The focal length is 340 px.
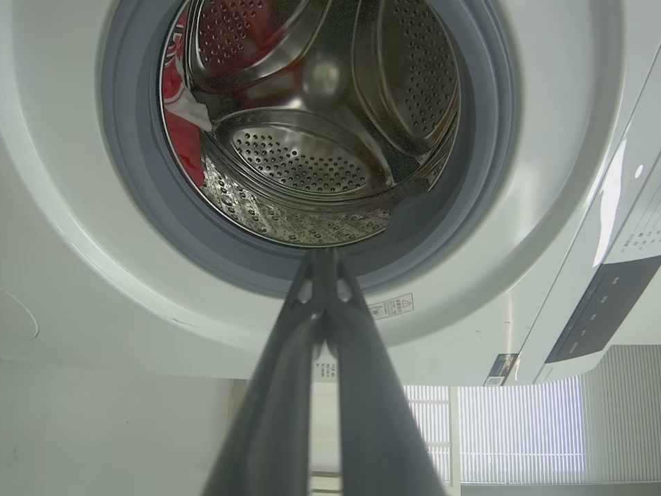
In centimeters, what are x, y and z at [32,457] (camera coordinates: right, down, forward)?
(-50.1, 35.2, 55.2)

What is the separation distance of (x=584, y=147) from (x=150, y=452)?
3.757ft

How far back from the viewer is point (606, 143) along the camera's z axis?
0.263 metres

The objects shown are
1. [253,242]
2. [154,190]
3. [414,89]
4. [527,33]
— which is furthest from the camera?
[414,89]

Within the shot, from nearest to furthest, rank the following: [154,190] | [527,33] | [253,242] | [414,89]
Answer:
[527,33]
[154,190]
[253,242]
[414,89]

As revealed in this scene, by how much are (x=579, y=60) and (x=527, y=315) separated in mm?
249

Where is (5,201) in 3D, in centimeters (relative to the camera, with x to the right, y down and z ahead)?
(-31.2, -4.4, 31.4)

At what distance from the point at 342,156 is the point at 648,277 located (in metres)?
0.526

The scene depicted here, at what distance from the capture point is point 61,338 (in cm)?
43.0

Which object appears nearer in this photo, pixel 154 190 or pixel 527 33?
pixel 527 33

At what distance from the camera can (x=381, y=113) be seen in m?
0.645

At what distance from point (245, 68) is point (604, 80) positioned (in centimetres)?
54.7

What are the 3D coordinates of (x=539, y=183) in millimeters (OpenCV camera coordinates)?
(185, -57, 297)

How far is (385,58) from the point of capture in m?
0.584

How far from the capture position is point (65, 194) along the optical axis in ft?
1.069

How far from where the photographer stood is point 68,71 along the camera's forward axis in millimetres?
264

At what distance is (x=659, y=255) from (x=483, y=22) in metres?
0.304

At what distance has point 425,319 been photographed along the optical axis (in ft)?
1.287

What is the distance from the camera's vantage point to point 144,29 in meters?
0.247

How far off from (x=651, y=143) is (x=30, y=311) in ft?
2.171

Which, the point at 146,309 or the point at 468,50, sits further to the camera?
the point at 146,309

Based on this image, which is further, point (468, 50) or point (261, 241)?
point (261, 241)

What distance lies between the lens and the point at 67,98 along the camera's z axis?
0.909 ft
